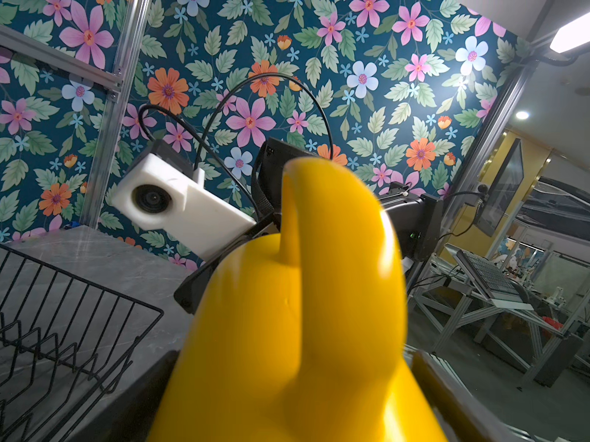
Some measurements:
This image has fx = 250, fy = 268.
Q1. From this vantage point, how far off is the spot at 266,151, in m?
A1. 0.24

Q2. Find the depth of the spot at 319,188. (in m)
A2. 0.06

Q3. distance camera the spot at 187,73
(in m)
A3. 0.71

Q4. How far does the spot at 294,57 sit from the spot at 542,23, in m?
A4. 0.74

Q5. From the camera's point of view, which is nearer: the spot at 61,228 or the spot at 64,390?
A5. spot at 64,390

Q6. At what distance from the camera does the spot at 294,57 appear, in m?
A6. 0.69

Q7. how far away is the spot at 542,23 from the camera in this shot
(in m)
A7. 0.72

